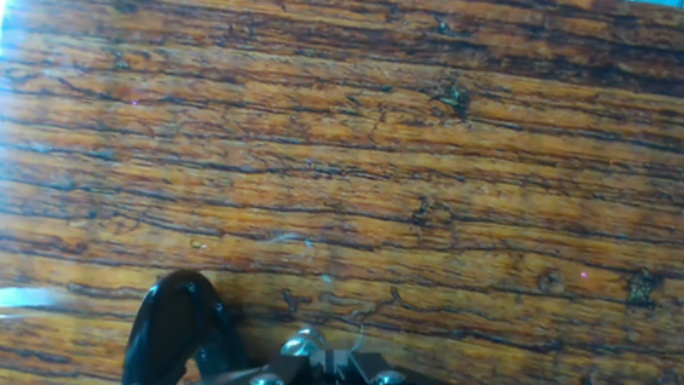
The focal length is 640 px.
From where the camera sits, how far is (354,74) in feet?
1.37

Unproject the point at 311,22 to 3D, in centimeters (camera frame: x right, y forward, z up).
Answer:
(-2.0, 41.3, 11.0)

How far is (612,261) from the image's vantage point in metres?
0.43

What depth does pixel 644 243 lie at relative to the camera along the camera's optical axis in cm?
42.9

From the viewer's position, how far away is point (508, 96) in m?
0.42

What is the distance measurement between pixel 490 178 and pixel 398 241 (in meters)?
0.07

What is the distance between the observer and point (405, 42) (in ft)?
1.36

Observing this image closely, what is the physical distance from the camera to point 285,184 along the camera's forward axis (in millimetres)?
424

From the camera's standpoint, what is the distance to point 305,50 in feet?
1.36

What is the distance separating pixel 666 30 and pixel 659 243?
0.454 ft

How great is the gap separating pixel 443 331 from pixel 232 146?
187 mm

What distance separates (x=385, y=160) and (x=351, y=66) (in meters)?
0.07

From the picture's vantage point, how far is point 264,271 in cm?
42.9

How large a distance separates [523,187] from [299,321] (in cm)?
17.3

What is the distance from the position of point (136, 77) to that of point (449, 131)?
0.21 m

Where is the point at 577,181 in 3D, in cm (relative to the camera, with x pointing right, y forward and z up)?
(15.5, 42.5, 0.7)

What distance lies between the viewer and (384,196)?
0.42 m

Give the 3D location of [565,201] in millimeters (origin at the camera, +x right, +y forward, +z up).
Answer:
(147, 427, -6)
